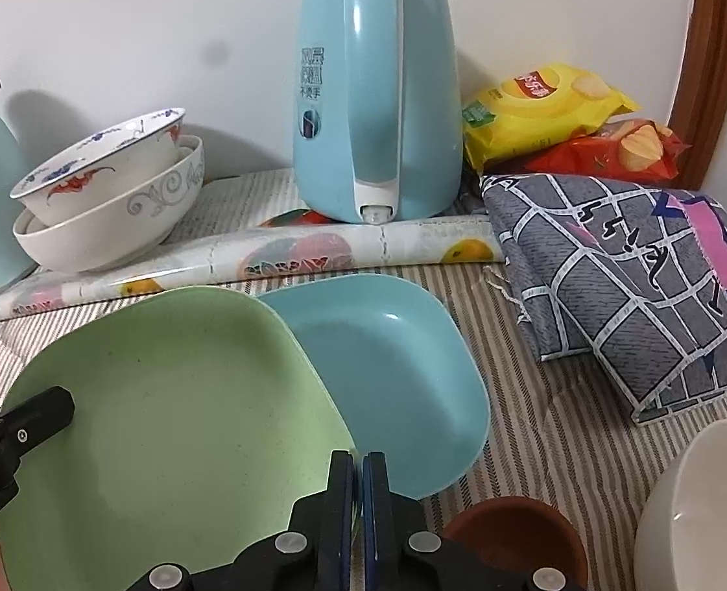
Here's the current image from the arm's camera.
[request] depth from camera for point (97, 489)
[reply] 0.133 m or so.
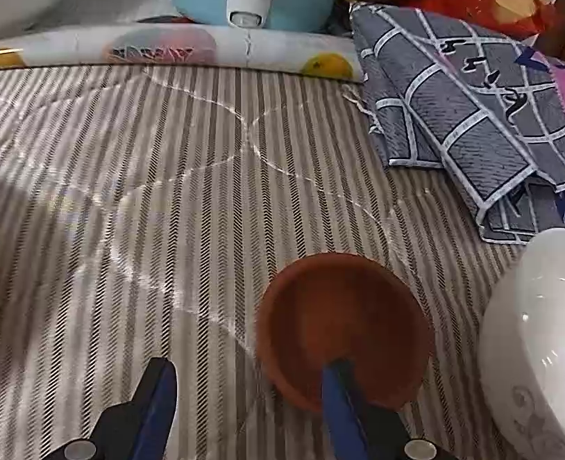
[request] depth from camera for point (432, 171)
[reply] 0.280 m or so.
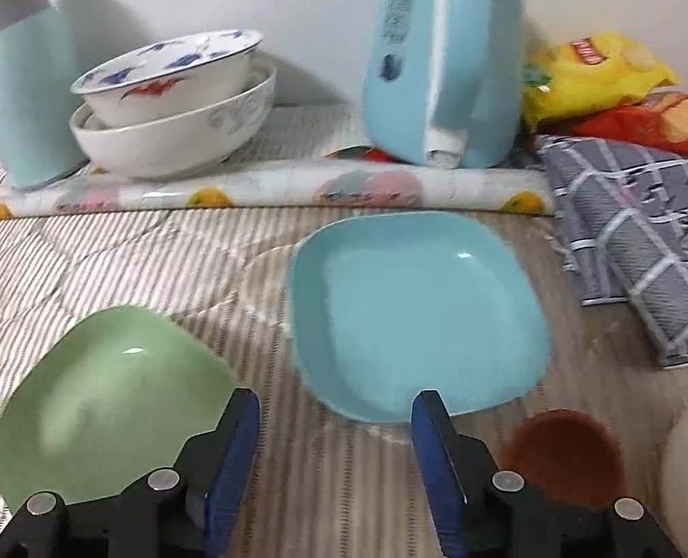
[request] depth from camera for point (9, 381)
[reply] 0.224 m or so.
